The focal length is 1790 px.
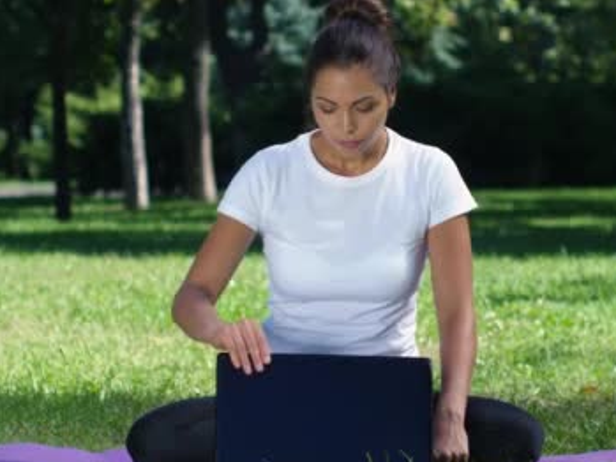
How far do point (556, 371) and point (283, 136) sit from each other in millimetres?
31593

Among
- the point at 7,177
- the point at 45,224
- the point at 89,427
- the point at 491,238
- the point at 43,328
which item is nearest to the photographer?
the point at 89,427

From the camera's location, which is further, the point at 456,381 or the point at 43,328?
the point at 43,328

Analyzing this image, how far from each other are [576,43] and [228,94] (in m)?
17.2

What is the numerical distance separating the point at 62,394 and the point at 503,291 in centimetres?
576

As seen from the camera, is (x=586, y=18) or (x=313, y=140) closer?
(x=313, y=140)

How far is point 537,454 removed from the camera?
5.86m

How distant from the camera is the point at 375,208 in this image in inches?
230

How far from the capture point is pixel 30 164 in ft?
183

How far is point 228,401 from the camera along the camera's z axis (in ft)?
18.1

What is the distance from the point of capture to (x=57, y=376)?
8.57 metres

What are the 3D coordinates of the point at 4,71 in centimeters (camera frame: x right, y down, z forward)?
(-838, -441, 4975)

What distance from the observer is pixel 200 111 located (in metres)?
33.0

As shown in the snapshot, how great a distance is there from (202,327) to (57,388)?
279 centimetres

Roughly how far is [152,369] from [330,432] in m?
3.42

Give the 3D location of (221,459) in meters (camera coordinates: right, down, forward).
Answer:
(-0.27, 0.71, 5.60)

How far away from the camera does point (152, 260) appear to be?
16691 millimetres

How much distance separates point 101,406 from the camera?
762 cm

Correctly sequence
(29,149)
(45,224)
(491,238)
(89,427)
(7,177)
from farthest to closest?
(7,177) > (29,149) > (45,224) > (491,238) > (89,427)

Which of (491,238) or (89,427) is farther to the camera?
(491,238)

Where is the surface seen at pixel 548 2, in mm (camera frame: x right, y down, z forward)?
(6406, -6102, 47662)

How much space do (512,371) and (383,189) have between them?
3081mm

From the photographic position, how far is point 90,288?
533 inches
